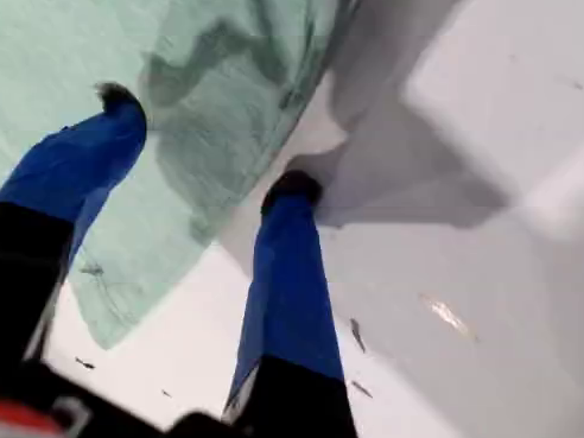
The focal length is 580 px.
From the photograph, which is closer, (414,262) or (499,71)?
(499,71)

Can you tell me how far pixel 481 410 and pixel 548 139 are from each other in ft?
0.265

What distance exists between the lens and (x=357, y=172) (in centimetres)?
16.0

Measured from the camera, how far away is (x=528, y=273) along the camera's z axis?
0.479 ft

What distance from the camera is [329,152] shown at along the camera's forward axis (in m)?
0.162

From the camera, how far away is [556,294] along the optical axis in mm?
144

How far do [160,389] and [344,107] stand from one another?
0.169m

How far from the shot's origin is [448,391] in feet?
0.563

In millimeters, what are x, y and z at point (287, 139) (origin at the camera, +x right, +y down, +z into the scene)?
(-1, -23, 166)

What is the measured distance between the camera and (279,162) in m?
0.171

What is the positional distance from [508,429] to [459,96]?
9.4 centimetres

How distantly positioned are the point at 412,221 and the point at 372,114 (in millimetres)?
30

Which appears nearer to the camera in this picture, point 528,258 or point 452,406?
point 528,258

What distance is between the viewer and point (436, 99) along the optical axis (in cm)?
14.2

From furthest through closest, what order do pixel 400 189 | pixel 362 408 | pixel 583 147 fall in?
1. pixel 362 408
2. pixel 400 189
3. pixel 583 147

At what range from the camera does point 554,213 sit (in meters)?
0.137

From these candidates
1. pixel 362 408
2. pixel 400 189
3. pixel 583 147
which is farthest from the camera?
pixel 362 408

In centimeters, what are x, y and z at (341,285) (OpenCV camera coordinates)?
(1.5, 2.0, 17.8)

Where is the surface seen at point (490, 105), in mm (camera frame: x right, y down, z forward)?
(45, -26, 136)

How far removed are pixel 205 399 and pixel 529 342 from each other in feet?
0.463

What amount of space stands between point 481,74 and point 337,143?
0.040 metres

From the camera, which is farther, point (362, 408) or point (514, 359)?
point (362, 408)

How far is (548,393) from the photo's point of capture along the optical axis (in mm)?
155
